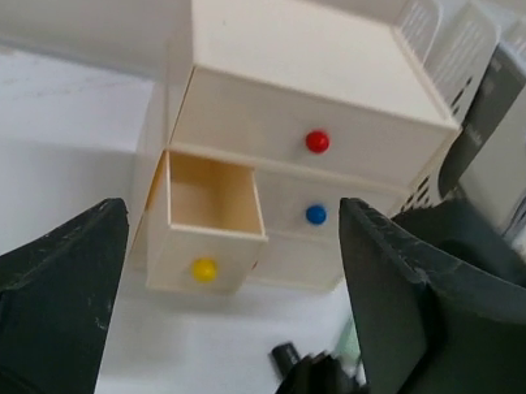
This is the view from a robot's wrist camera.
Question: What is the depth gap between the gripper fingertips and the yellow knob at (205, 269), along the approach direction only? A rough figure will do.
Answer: Something like 0.09 meters.

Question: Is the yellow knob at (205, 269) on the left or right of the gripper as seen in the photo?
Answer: Left!

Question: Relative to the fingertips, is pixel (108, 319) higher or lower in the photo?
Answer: In the photo, pixel (108, 319) appears lower than the fingertips.

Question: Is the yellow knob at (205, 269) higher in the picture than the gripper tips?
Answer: No.

